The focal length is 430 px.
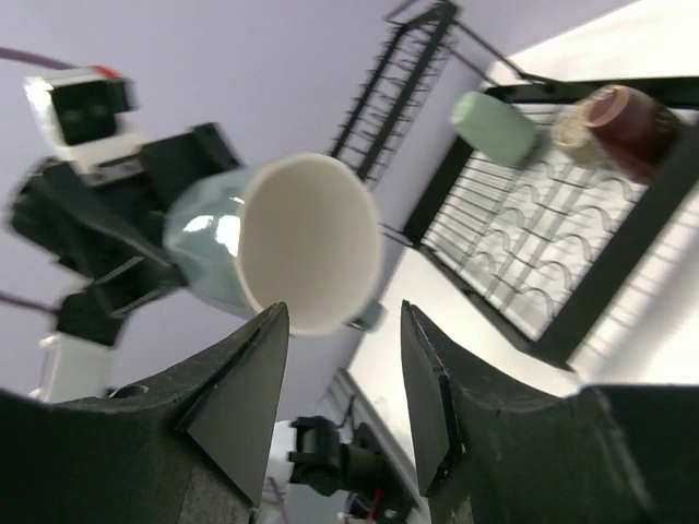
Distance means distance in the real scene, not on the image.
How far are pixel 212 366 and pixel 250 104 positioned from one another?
76.8 centimetres

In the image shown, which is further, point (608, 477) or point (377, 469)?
point (377, 469)

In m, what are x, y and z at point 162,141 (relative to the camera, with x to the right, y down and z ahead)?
(-0.140, -0.085, 0.306)

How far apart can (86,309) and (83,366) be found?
0.083 m

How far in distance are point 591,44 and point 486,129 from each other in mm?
220

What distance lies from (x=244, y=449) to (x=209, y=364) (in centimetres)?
2.2

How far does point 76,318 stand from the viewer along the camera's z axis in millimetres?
379

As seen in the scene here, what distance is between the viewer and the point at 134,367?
0.774 meters

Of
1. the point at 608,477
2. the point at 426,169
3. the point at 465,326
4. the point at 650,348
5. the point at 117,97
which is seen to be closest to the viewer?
the point at 608,477

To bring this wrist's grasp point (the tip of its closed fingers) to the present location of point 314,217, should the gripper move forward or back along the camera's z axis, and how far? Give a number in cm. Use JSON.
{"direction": "forward", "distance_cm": 6.4}

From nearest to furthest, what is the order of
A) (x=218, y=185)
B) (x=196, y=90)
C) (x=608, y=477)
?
(x=608, y=477) → (x=218, y=185) → (x=196, y=90)

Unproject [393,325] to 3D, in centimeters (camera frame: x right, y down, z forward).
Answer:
(6.6, 12.2, 78.8)

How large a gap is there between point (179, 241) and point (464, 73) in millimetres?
858

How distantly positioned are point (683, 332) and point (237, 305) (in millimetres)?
367

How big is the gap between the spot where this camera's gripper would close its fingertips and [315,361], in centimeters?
79.0

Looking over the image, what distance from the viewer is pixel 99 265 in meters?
0.265

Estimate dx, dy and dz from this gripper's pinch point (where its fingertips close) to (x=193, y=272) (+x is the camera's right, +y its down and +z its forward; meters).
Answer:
(-0.070, -0.013, 0.049)

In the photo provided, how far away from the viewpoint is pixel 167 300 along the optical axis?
0.769 meters

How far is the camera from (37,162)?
664 mm

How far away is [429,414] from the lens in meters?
0.089

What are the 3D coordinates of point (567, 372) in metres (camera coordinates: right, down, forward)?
(0.213, 0.115, 0.434)

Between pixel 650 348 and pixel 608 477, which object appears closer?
pixel 608 477

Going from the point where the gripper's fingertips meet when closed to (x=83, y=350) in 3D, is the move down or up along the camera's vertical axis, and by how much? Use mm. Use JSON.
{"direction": "down", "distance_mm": 69}

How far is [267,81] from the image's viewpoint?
0.778m

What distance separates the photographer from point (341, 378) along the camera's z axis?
2.842ft

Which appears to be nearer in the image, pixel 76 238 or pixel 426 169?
pixel 76 238

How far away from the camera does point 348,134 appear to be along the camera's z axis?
0.667 metres
